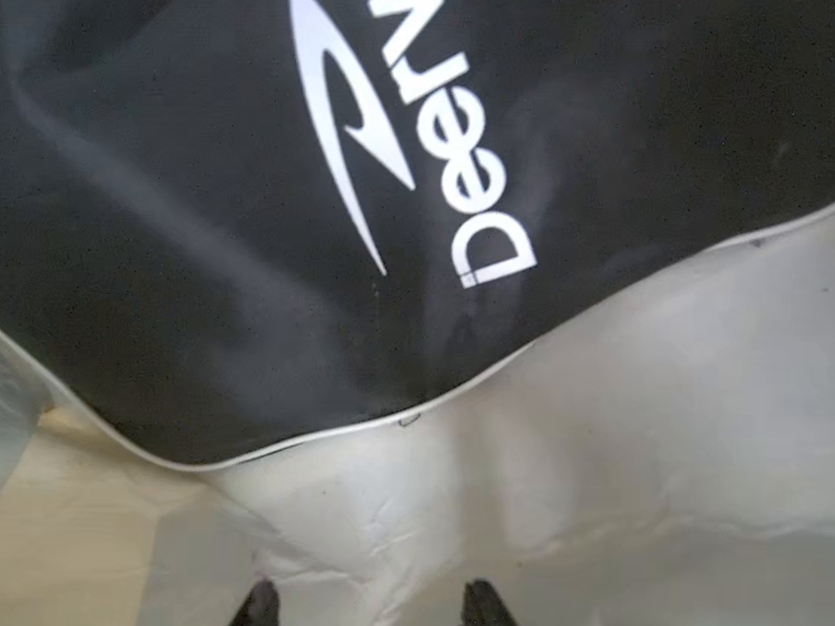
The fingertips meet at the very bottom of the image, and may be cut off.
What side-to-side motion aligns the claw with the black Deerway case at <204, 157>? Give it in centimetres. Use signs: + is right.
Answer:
-4.8
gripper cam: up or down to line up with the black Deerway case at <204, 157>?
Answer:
up
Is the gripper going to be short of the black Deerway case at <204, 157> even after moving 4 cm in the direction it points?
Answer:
yes
